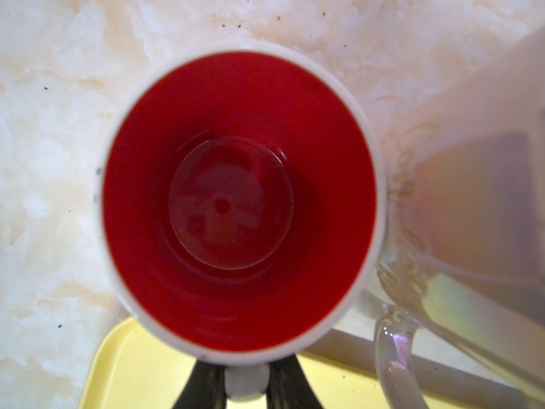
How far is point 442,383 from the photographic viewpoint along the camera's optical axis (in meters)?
0.154

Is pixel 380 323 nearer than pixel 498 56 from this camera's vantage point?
Yes

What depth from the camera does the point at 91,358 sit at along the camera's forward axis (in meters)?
0.132

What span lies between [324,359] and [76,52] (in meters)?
0.250

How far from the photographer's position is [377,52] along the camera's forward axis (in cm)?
16.6

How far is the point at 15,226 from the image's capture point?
0.131 m

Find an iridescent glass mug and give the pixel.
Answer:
(480, 212)

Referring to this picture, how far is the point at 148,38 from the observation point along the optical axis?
148 millimetres

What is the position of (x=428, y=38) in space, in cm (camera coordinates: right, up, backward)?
(10.9, 11.0, -17.1)

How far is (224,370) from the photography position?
6.4 centimetres

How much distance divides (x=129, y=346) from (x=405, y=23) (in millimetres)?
272

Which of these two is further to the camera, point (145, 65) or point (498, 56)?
point (498, 56)

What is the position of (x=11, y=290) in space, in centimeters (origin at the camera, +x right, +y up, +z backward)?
(-16.6, -5.2, -12.8)

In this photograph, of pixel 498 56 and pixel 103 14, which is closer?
pixel 103 14

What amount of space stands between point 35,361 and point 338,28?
0.285 meters

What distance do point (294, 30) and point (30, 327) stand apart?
252mm

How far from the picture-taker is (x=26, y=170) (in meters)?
0.133

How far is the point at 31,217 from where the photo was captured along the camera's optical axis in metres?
0.132
